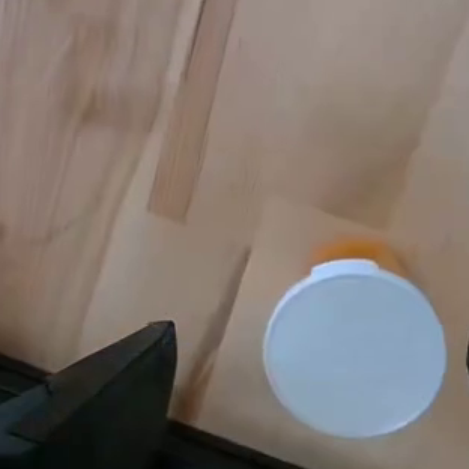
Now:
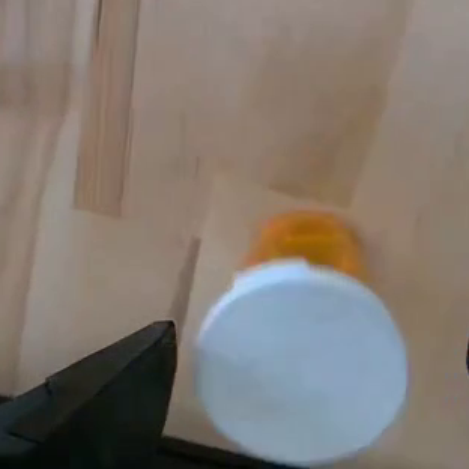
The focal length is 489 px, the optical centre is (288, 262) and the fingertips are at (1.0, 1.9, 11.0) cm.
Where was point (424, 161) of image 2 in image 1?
[453, 197]
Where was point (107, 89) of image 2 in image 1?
[189, 116]
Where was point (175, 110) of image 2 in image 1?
[241, 141]
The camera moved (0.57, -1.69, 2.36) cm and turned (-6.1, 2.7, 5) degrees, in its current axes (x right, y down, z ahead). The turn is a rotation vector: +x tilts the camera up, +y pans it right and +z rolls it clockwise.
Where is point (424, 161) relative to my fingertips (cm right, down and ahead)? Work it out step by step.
In image 1: (453, 197)
Lens distortion: small
With the camera's turn undone = (453, 197) rotated by (6.1, -2.7, -5) degrees = (422, 131)
Parallax in y = 131 - 161 = -30 px
Pixels from centre = 131 - 262 = -131 px
Depth = (focal length * move down - pixels from centre * move ahead) / parallax = (489 * (-1.69) - (-131) * 2.36) / (-30) = (-826.41 - (-309.16)) / (-30) = -517.25 / (-30) = 17.2 cm
Right of the camera = (x - centre x) * depth / focal length = (424 - 288) * 17.2 / 489 = 4.8 cm
Down from the camera = (y - centre y) * depth / focal length = (161 - 262) * 17.2 / 489 = -3.6 cm
From the fingertips = (right, down, depth) - fingertips = (4.8, -3.6, 17.2) - (1.0, 1.9, 11.0) = (3.8, -5.5, 6.2) cm
Would closing now pinch that exact spot? no
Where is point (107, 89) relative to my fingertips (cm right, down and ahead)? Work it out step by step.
In image 1: (189, 116)
Lens distortion: small
With the camera's turn undone = (189, 116) rotated by (6.1, -2.7, -5) degrees = (145, 66)
Parallax in x = 145 - 107 = 38 px
Pixels from centre = 145 - 288 = -143 px
Depth = (focal length * move right - pixels from centre * move ahead) / parallax = (489 * 0.57 - (-143) * 2.36) / 38 = (278.73 - (-337.48)) / 38 = 616.21 / 38 = 16.2 cm
Right of the camera = (x - centre x) * depth / focal length = (107 - 288) * 16.2 / 489 = -6.0 cm
Down from the camera = (y - centre y) * depth / focal length = (89 - 262) * 16.2 / 489 = -5.7 cm
From the fingertips = (right, down, depth) - fingertips = (-6.0, -5.7, 16.2) - (1.0, 1.9, 11.0) = (-7.0, -7.6, 5.2) cm
Would closing now pinch that exact spot? no
